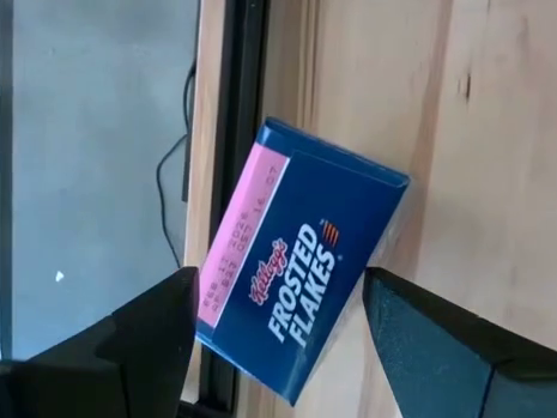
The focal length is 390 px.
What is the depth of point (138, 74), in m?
1.299
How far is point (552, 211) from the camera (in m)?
0.181
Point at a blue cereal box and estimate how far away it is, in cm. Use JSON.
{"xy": [316, 197], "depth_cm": 10.8}
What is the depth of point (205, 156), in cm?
21.8
